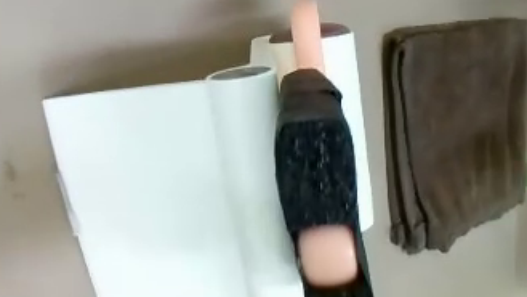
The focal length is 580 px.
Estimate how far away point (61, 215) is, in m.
0.250
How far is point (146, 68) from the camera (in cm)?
26.2
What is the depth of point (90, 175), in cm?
24.0
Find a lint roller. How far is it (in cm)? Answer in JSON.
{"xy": [313, 231], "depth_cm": 15.2}
